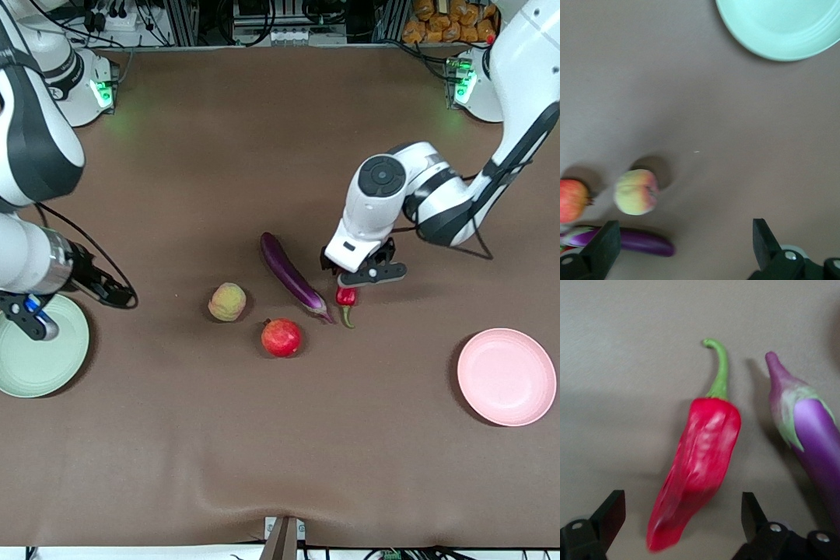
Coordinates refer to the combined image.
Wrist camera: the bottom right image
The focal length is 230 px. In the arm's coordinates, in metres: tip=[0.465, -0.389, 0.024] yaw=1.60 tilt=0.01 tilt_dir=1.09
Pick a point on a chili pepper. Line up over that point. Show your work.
Chili pepper: at (699, 460)
Where the gripper would land: (683, 507)
Error right in the picture ≈ 0.012 m
Error up in the picture ≈ 0.037 m
Picture right, in the arm's axes = (cos(yaw), sin(yaw)) = (cos(1.60), sin(1.60)) = (-0.029, 1.000)
Picture up, in the arm's axes = (-sin(yaw), cos(yaw)) = (-1.000, -0.029)
Move = error right * picture right + error up * picture up = 0.012 * (-0.029, 1.000) + 0.037 * (-1.000, -0.029) = (-0.037, 0.011) m
New position = tip + move = (0.465, -0.389) + (-0.037, 0.011) = (0.428, -0.378) m
Length of the move = sqrt((-0.037)^2 + 0.011^2) = 0.039 m
Already lined up (within 0.02 m)? 0.039 >= 0.02, so no
